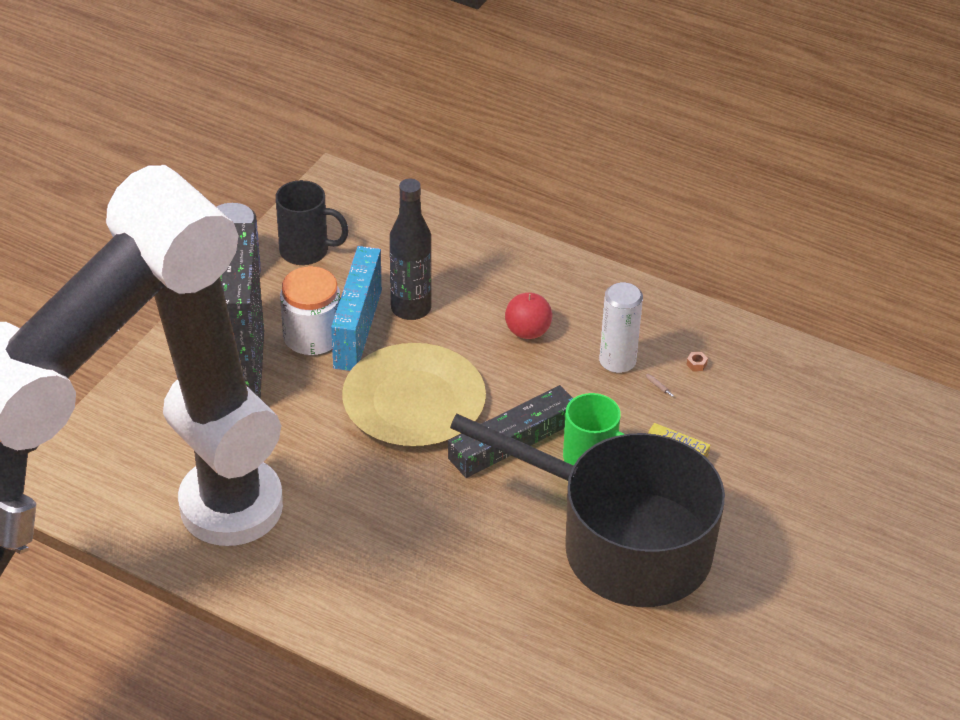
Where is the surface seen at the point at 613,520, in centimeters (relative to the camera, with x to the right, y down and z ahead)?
(17.7, 21.3, 258.4)

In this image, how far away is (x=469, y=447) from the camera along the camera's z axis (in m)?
2.62

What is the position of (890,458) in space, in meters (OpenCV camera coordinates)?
(0.564, 0.135, 2.678)

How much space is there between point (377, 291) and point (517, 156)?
1319mm

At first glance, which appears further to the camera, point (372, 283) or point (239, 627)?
point (372, 283)

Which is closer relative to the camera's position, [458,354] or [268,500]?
[268,500]

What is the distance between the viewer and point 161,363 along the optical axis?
2782 millimetres

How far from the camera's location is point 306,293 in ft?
8.99

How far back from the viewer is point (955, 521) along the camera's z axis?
2.60 m

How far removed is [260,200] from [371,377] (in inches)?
52.24

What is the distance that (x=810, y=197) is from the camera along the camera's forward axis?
4039 mm

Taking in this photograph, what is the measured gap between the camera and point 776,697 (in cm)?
239.2

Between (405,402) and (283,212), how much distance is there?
362 millimetres

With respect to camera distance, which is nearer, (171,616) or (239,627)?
(239,627)

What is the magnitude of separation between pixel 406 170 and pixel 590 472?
164.5cm

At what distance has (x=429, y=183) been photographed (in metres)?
4.05

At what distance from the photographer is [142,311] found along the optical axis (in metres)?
3.76
